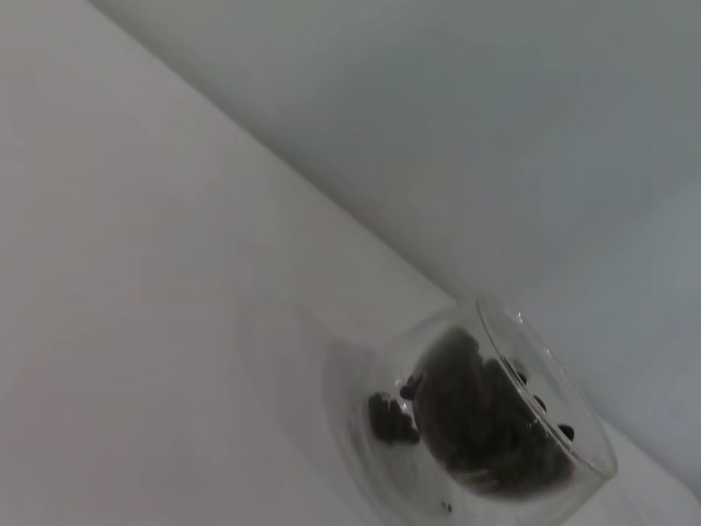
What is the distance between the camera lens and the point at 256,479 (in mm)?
218

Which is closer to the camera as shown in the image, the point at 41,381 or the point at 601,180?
the point at 41,381

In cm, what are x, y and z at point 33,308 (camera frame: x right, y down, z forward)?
(-8.8, 1.2, 19.1)

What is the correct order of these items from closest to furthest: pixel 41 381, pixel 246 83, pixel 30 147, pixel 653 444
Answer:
pixel 41 381 < pixel 30 147 < pixel 246 83 < pixel 653 444

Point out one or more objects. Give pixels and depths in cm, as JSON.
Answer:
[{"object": "beans", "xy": [482, 421], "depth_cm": 24.9}]

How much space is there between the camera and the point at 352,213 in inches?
19.37

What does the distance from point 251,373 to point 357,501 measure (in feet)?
0.207

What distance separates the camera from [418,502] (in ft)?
0.923

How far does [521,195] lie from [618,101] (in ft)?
0.297

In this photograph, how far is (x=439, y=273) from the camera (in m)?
0.546

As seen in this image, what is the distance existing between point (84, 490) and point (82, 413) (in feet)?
0.073

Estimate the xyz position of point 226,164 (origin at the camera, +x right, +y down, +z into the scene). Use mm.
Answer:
(-64, -55, 364)

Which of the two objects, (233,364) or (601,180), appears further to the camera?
(601,180)

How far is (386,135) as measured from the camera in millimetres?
444

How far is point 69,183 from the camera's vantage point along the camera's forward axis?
24.2 centimetres

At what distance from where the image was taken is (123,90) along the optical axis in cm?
32.5

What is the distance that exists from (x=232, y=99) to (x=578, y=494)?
0.294m

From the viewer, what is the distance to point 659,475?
77.5cm
